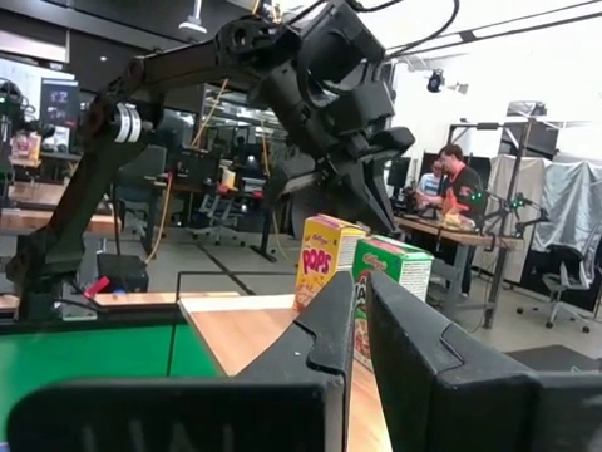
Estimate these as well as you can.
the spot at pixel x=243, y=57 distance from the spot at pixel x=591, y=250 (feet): 13.5
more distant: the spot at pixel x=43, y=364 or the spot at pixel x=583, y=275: spot at pixel x=583, y=275
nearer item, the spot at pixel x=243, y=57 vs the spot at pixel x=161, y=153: spot at pixel x=243, y=57
